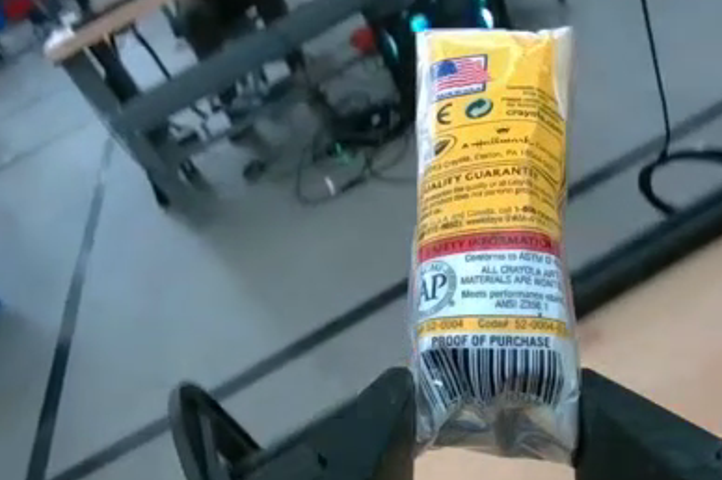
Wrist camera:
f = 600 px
Measure the width of the yellow-and-white packet from the image. No need to be exact. Tell me briefly.

Approximately 1 inch.

